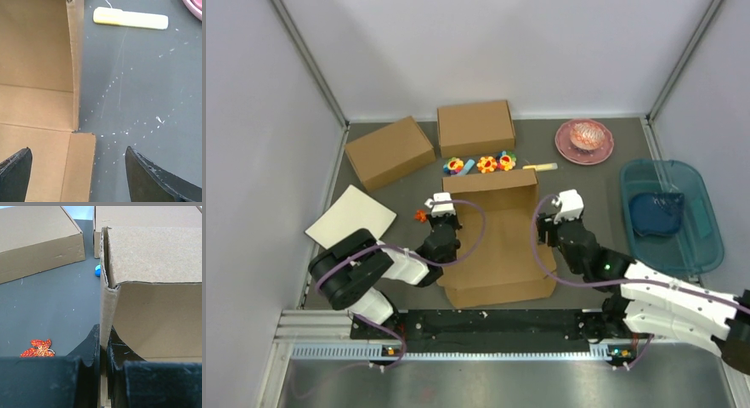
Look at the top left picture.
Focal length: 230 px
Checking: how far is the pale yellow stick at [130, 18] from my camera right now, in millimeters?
Roughly 356 mm from the viewpoint.
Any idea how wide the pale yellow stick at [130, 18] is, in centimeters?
About 2.3 cm.
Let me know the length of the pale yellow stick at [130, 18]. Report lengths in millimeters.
Looks like 119 mm.
